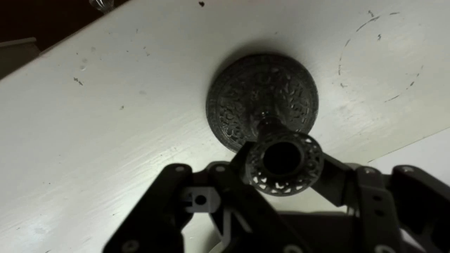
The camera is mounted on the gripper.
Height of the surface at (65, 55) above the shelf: 0 centimetres
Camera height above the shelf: 21 centimetres
